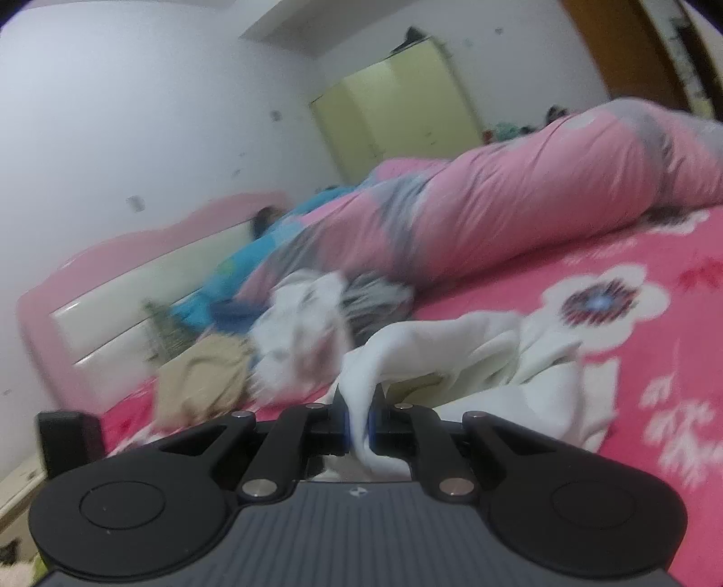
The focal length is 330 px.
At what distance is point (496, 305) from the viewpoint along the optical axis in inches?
21.67

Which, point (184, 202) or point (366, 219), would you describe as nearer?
point (366, 219)

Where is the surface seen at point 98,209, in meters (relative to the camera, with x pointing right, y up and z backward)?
(-1.052, 0.404, -1.006)

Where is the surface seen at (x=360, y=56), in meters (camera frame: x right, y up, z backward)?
(0.002, 2.059, -2.167)

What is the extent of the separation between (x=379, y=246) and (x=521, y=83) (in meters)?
2.135

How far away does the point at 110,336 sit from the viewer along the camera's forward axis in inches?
36.13

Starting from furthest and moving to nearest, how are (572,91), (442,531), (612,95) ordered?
(572,91) → (612,95) → (442,531)

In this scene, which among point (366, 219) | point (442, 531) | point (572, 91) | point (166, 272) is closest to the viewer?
point (442, 531)

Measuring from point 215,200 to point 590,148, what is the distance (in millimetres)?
1453

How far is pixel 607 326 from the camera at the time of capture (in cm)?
35.2

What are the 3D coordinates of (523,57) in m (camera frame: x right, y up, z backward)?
(1.149, 1.780, -1.663)

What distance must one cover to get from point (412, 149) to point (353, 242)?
1662mm

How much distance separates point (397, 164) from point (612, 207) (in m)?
0.678

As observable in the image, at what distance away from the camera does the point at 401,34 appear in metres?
1.952

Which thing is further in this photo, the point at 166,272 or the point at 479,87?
the point at 479,87

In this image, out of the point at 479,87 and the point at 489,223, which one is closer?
the point at 489,223

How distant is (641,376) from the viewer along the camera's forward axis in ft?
0.803

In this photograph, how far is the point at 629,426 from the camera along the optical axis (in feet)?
0.676

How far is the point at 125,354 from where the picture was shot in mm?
936

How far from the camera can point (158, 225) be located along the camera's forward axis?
4.000ft

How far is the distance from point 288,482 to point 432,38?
245.2 centimetres

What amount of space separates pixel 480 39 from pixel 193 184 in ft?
7.166

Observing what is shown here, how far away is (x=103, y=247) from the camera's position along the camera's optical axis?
0.966 m
